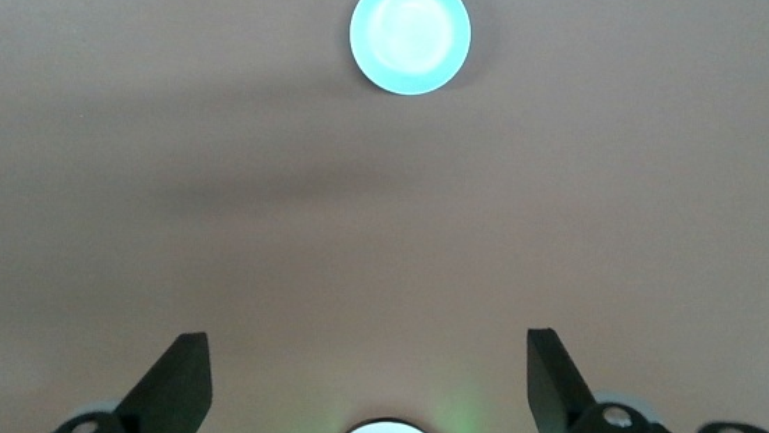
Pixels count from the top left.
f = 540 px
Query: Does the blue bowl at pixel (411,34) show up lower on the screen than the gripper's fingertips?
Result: No.
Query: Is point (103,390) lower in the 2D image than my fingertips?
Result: Yes.
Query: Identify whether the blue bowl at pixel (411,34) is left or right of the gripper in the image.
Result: Pretty sure it's right.
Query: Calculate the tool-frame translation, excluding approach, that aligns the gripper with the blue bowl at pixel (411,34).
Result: Move 0.022m to the right and 0.127m up.
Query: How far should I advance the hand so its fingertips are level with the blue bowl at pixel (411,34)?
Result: That'd be 0.430m.
